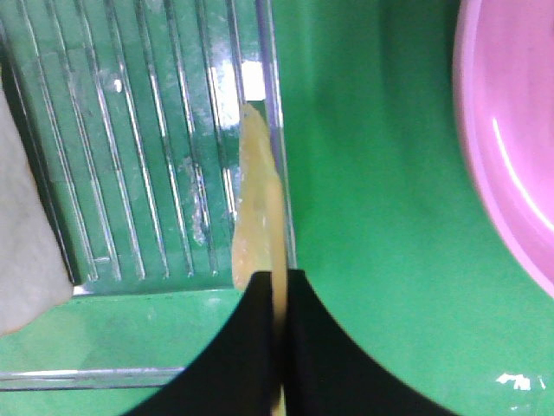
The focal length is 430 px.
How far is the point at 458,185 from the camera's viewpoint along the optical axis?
0.555 feet

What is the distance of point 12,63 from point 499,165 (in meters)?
0.186

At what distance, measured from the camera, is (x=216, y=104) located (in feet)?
0.542

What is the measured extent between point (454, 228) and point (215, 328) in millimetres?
114

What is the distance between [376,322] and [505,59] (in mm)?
118

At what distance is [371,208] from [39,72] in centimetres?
14.1

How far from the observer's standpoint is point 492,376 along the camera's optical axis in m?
0.196

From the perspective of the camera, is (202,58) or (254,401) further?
(202,58)

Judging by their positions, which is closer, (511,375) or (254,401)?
(254,401)

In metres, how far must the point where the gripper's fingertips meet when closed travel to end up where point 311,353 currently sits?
0.044

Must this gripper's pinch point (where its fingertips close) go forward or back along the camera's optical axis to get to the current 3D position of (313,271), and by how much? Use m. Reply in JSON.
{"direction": "forward", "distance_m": 0.065}

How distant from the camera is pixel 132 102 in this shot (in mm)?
167

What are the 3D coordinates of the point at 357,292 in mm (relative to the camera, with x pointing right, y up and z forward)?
(36, -45, 187)

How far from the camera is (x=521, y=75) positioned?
0.487 ft

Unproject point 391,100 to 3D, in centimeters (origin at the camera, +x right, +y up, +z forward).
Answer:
(4.4, 3.3, 16.1)

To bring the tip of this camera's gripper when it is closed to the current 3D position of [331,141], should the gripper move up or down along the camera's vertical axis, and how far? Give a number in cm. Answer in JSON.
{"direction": "up", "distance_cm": 5.0}

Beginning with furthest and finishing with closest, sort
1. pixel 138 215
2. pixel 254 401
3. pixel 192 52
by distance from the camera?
pixel 138 215 → pixel 192 52 → pixel 254 401

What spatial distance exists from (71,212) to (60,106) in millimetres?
45

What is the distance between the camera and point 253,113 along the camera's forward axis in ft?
0.538

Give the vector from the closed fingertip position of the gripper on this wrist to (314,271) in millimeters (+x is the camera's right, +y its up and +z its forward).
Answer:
(17, -4, 65)

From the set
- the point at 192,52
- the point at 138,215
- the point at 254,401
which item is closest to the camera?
the point at 254,401

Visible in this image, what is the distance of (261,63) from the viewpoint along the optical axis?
159 mm

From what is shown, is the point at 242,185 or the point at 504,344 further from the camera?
the point at 504,344

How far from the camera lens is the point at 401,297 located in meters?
0.187

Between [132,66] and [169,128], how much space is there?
2.6 centimetres

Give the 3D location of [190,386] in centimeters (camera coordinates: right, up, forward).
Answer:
(-1.3, -3.1, 6.7)

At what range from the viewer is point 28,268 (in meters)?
0.169
